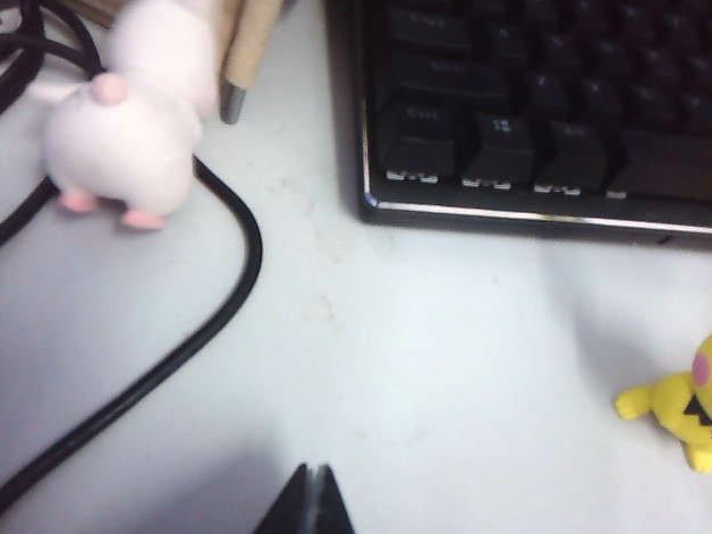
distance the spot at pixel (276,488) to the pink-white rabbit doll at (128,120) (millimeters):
91
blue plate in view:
0
